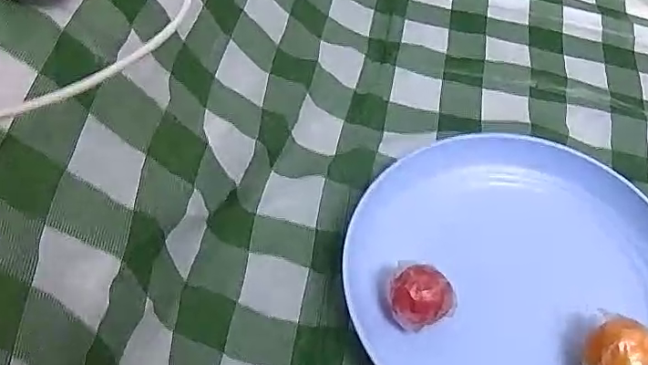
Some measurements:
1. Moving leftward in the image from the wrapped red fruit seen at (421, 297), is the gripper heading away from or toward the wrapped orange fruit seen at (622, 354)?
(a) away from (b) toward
(a)
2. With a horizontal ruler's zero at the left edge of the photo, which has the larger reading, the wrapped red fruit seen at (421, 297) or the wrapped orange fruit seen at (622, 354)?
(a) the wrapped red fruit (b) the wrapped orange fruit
(b)
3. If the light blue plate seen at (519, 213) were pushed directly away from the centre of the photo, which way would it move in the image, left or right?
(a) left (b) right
(b)
